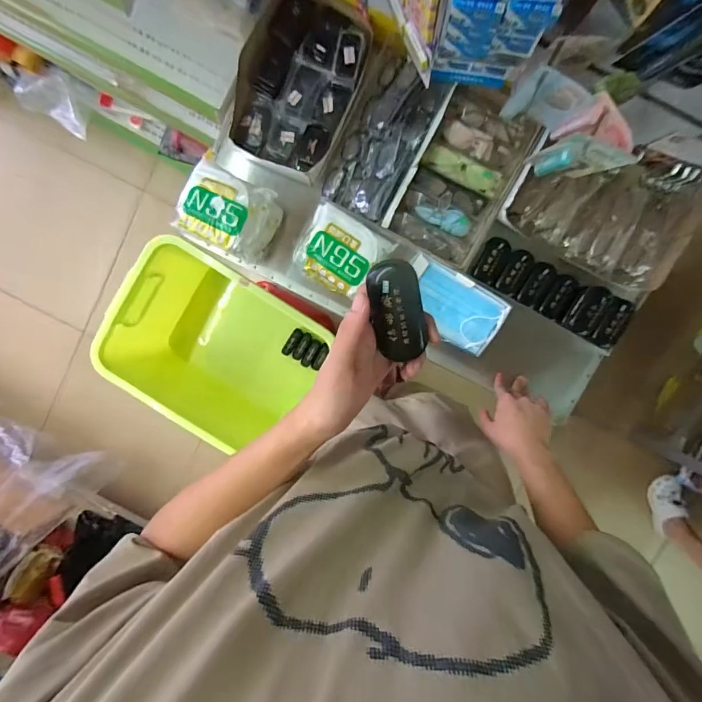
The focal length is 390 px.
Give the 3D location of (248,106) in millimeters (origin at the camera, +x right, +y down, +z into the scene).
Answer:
(-181, -430, 675)

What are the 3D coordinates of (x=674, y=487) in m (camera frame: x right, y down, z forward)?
(1.215, 0.513, 1.453)

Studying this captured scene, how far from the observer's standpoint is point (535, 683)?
8.77 inches

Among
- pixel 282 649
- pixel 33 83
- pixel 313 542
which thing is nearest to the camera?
pixel 282 649

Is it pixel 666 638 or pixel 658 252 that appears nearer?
pixel 666 638

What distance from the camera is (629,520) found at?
5.794ft

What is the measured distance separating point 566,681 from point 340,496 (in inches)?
7.37

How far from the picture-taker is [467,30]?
0.383 m

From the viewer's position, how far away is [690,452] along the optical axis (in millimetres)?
1308

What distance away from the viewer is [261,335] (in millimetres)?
1322

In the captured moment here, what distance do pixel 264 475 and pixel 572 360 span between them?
2.064 ft

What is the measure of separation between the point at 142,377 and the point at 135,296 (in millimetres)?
285

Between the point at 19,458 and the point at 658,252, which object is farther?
the point at 19,458

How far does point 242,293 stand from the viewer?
1.244 meters

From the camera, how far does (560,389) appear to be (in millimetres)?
738

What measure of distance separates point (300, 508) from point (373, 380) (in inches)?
5.06

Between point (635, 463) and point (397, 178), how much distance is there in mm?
1750

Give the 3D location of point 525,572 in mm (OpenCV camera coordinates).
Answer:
(134, 169, 298)

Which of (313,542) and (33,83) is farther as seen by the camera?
(33,83)

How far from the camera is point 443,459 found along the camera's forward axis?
1.481ft

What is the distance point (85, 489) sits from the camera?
139.0cm

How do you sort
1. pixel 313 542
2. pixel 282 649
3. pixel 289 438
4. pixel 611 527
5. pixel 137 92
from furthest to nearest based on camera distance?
pixel 611 527
pixel 137 92
pixel 289 438
pixel 313 542
pixel 282 649
